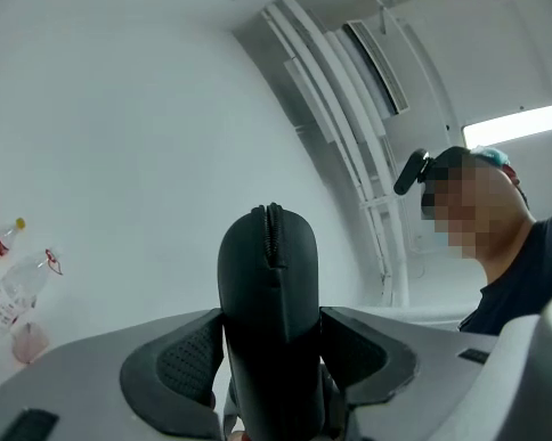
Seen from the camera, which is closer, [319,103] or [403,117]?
[319,103]

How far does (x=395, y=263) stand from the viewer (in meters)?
1.78

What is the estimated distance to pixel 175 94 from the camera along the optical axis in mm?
630

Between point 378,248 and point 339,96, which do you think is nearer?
point 339,96

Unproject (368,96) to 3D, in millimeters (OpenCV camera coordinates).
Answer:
(773, -1037, 1158)

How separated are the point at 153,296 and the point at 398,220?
1.95 m

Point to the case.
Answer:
(269, 309)

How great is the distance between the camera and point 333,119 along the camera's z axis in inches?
52.60

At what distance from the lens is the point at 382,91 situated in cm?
112.3

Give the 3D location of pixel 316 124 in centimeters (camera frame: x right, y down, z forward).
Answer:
(46.1, -109.2, 179.6)

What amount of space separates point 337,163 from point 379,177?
72.7cm

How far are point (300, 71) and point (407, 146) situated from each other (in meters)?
1.40

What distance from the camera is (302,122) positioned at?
160.3 cm

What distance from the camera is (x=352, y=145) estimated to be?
1.37 meters

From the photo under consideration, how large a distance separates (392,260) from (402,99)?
1.72 meters

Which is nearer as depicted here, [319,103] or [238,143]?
[238,143]

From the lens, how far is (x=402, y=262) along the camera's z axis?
5.287 ft

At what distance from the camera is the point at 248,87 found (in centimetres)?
106.0
